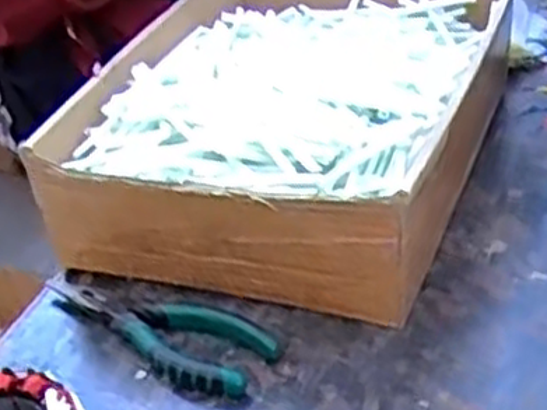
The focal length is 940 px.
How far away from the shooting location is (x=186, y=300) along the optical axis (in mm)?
570

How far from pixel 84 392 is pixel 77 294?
2.91 inches

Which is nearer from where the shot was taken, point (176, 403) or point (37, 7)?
point (176, 403)

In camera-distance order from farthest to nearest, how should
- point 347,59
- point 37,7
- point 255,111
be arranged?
point 37,7
point 347,59
point 255,111

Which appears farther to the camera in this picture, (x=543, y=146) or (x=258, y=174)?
(x=543, y=146)

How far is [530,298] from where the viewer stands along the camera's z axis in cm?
54.7

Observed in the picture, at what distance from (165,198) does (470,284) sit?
0.624ft

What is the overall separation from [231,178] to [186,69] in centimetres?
14.3

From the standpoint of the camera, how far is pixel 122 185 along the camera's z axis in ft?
1.760

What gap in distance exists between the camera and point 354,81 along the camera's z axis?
61.6 cm

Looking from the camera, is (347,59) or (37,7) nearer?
(347,59)

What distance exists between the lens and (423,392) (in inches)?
19.54

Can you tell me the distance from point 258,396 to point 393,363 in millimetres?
77

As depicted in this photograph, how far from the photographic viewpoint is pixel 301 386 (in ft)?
1.667

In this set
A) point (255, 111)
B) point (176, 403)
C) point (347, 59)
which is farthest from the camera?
point (347, 59)

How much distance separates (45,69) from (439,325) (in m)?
0.684

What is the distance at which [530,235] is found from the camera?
1.966ft

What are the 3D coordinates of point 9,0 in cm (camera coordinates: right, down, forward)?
(-27.0, -20.8, 99.0)

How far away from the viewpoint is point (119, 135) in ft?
2.007

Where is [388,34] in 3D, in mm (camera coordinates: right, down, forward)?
(84, -124, 691)

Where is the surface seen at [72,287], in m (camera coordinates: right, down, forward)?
(-0.123, 0.051, 0.582)

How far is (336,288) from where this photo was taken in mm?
544

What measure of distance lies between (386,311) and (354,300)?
2.0 cm
